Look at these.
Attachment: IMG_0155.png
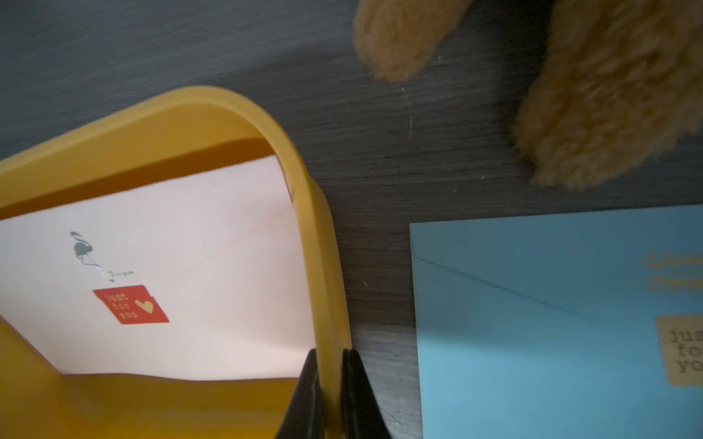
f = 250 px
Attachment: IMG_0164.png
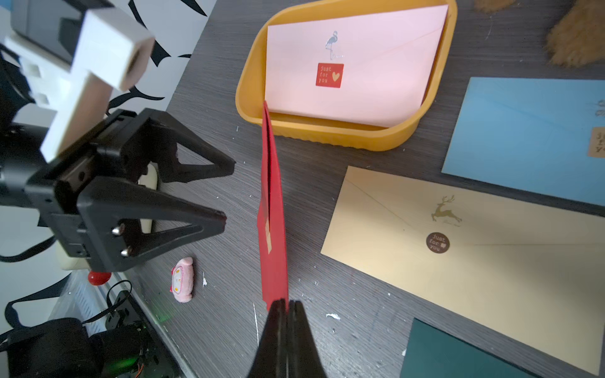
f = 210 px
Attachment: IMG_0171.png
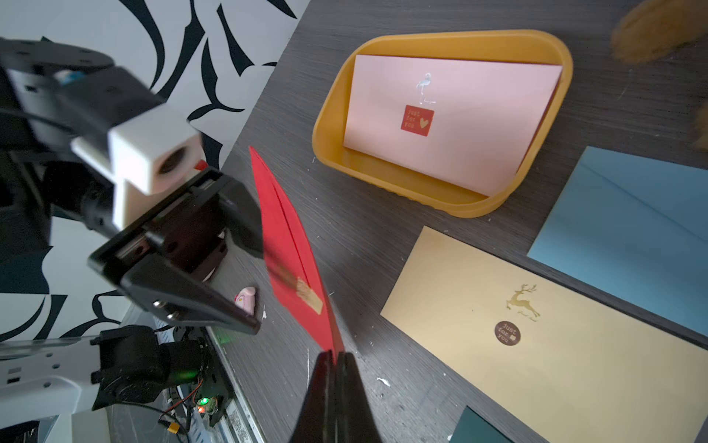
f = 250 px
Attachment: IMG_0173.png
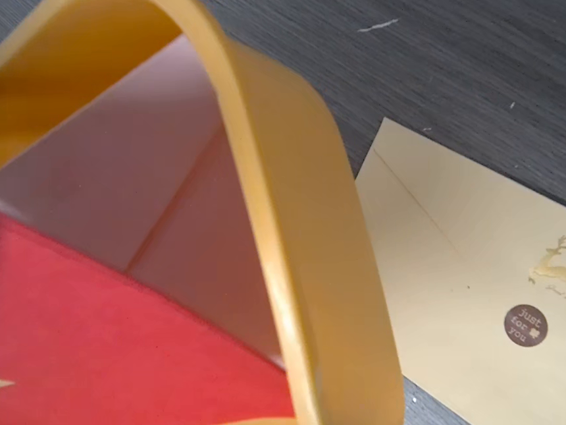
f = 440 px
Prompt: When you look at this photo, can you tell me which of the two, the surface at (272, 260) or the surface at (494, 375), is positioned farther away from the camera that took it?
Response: The surface at (494, 375)

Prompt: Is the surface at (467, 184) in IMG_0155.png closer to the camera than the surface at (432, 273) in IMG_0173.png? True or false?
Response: True

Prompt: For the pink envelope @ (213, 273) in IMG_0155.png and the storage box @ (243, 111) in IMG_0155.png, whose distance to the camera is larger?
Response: The pink envelope

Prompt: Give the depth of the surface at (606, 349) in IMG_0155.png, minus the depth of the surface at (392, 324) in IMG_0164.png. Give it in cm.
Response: -10.9 centimeters

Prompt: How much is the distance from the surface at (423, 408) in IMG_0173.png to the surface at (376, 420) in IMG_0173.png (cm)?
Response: 15.1 centimeters

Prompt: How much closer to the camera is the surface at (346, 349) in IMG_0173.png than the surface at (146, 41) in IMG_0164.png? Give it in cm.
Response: 2.6 centimeters

